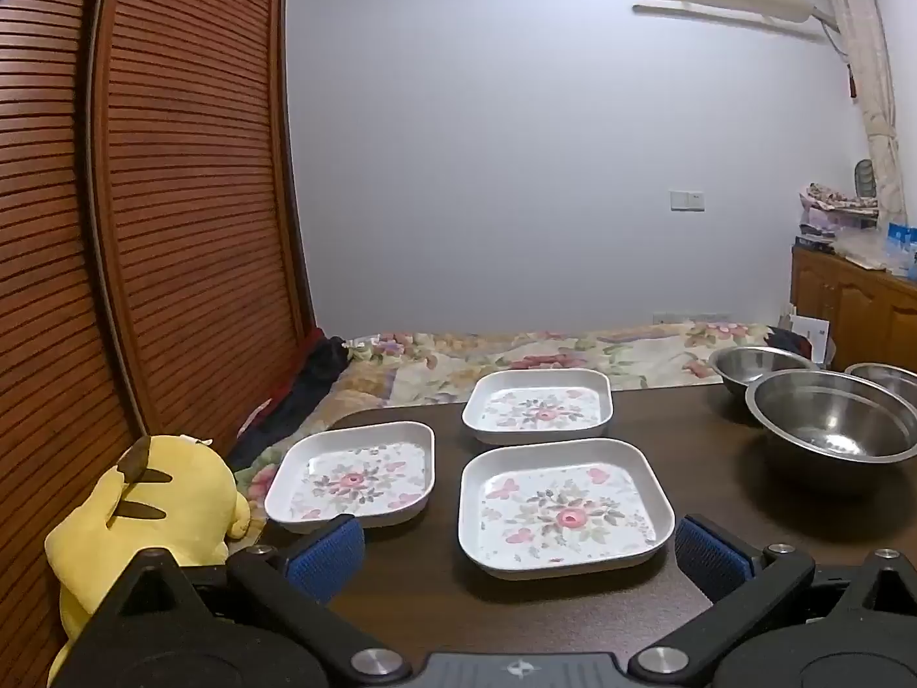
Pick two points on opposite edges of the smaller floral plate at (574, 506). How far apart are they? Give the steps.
Physical size ≈ 15.3 cm
Edge pixels: (458, 519), (665, 497)
Size in the image = √((665 − 458)² + (519 − 497)²) = 208 px
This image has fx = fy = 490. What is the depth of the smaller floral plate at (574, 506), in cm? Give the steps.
Distance = focal length × physical size ÷ size in the image = 490 × 15.3 ÷ 208 = 36.0 cm
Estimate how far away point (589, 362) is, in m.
1.39
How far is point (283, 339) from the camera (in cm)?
124.7
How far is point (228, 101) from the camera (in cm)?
83.9
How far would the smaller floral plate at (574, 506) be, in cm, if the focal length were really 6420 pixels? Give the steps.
Distance = focal length × physical size ÷ size in the image = 6420 × 15.3 ÷ 208 = 472.2 cm
